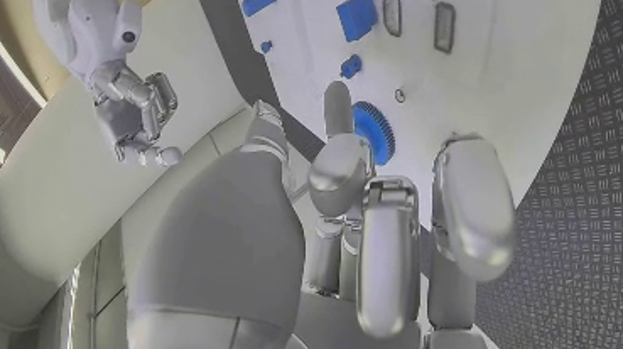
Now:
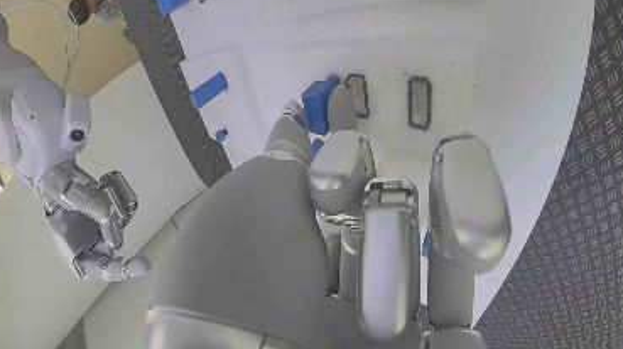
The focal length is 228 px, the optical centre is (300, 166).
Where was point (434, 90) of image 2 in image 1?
[458, 18]
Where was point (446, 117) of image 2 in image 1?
[466, 44]
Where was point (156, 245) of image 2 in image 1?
[191, 155]
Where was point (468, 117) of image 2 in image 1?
[486, 49]
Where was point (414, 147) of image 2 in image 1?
[437, 68]
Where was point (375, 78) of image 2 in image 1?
[408, 0]
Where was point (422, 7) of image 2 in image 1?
out of view
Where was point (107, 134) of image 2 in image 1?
[150, 46]
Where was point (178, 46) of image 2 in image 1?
out of view
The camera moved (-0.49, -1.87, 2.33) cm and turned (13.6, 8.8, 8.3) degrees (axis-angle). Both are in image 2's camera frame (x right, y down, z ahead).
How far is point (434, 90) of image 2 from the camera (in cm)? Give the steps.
Same point in image 1: (458, 18)
Lens distortion: too large to triangulate
Estimated depth ≈ 9.6 cm
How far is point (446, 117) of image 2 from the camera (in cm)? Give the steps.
Same point in image 1: (466, 44)
Lens distortion: too large to triangulate
Estimated depth ≈ 9.8 cm
